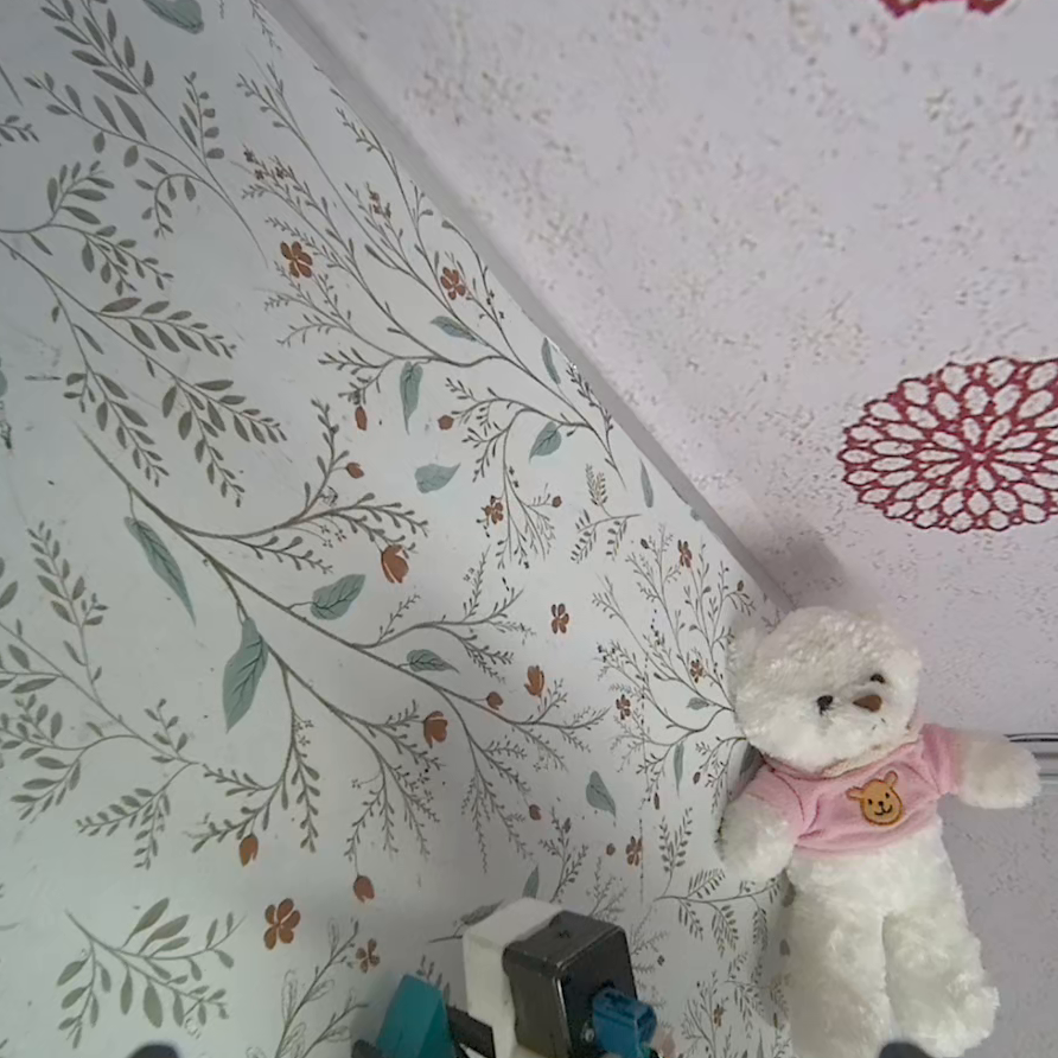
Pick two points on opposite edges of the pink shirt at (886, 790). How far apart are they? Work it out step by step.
True size ~ 13.2 cm
Endpoints: (782, 814), (959, 774)
Size in the image = sqrt((959 - 782)**2 + (814 - 774)**2) = 181 px
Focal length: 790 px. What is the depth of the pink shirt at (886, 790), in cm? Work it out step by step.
Distance from the camera = focal length * true size / size in the image = 790 * 13.2 / 181 = 57.6 cm
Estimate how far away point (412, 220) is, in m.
0.401
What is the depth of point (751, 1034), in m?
0.560
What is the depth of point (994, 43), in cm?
32.6
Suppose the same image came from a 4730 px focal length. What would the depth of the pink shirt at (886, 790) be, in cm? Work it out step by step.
Distance from the camera = focal length * true size / size in the image = 4730 * 13.2 / 181 = 345.0 cm
